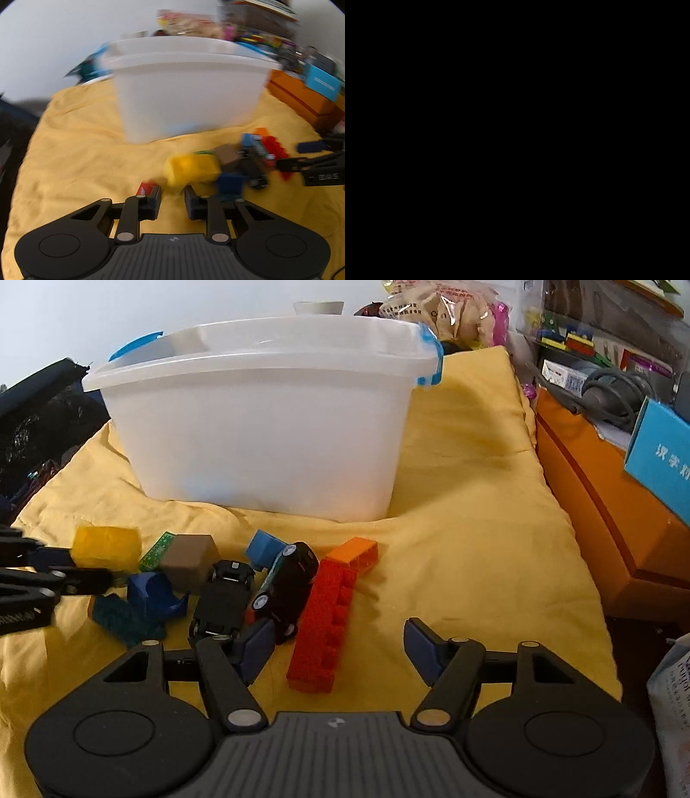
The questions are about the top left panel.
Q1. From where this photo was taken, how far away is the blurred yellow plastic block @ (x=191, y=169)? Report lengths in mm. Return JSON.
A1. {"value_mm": 170}

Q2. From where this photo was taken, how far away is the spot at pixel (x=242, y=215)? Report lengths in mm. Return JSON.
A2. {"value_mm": 76}

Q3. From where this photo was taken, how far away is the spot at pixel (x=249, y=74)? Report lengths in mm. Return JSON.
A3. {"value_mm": 201}

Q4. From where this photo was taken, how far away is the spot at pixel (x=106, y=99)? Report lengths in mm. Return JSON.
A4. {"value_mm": 336}

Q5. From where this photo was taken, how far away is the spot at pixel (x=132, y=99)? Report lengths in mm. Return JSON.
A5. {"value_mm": 188}

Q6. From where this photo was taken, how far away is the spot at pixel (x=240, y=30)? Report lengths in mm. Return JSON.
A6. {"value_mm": 469}

